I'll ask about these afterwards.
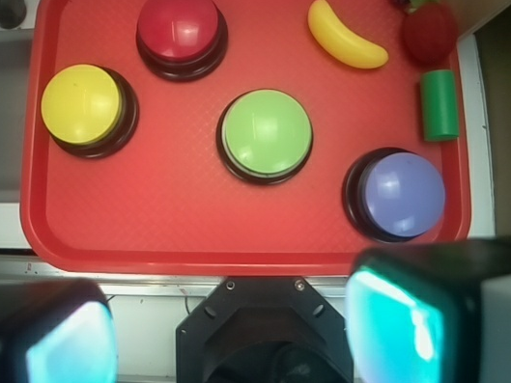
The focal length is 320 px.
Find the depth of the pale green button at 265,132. 26.6 centimetres
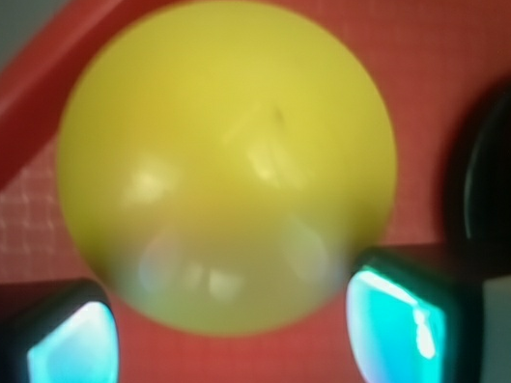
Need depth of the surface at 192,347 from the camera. 9.6 centimetres
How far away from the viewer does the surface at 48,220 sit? 9.0 centimetres
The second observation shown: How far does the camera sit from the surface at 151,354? 9.6 centimetres
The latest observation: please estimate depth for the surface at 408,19 10.1 centimetres
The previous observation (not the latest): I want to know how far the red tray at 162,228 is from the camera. 28.3 centimetres
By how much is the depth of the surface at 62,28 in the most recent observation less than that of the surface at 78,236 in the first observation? 20.4 centimetres
